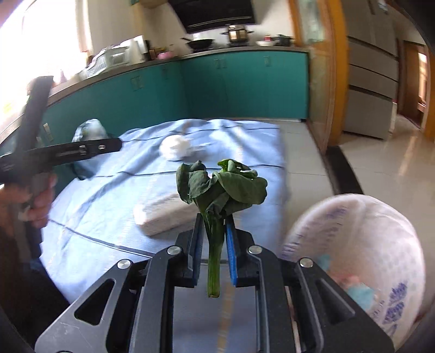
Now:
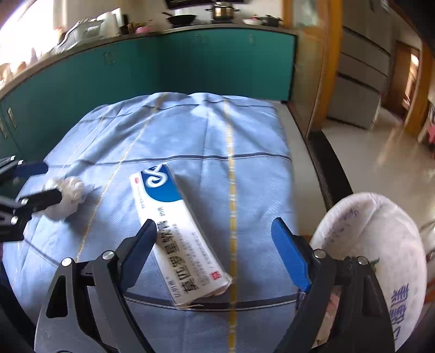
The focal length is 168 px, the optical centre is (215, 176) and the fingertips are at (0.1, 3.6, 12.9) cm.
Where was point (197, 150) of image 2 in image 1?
[215, 164]
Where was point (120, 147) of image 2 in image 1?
[155, 163]
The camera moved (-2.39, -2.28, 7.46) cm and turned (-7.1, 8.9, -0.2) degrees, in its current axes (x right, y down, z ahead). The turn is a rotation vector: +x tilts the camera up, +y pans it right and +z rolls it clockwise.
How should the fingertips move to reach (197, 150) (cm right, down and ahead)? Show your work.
Match in image 1: (215, 164)
Lens distortion: too large to triangulate
Estimated depth ≈ 22.2 cm
Right of the camera = (x − centre x) × depth / focal length = (197 − 215) × 22.2 / 168 = -2.4 cm
Down from the camera = (y − centre y) × depth / focal length = (150 − 176) × 22.2 / 168 = -3.4 cm
From the fingertips = (right, down, depth) − fingertips = (-2.4, -3.4, 22.2) − (0.1, 3.6, 12.9) = (-2.5, -7.0, 9.3) cm
Would the fingertips close on that exact spot? no
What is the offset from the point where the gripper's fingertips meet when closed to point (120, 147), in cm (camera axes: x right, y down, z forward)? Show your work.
Match in image 1: (155, 163)
Lens distortion: too large to triangulate
Estimated depth ≈ 24.1 cm
Right of the camera ≈ -15.6 cm
Down from the camera ≈ -4.7 cm
From the fingertips = (right, down, depth) − fingertips = (-15.6, -4.7, 24.1) − (0.1, 3.6, 12.9) = (-15.7, -8.3, 11.2) cm
Would the fingertips close on that exact spot? no
